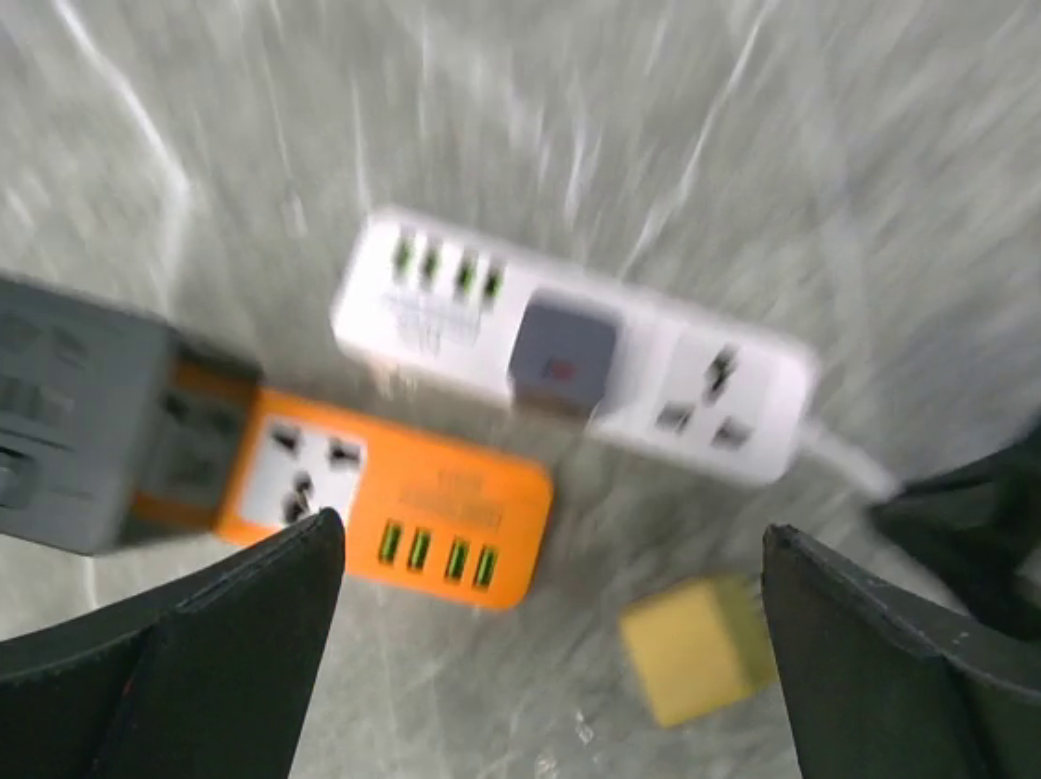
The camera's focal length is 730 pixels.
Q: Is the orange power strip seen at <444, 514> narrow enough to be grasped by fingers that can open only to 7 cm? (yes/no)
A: yes
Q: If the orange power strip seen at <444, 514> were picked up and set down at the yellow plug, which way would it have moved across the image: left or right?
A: right
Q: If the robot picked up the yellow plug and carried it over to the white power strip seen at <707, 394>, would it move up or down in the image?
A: up
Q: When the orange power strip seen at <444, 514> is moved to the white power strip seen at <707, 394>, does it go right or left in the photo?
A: right
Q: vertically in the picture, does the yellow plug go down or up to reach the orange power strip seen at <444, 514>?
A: up
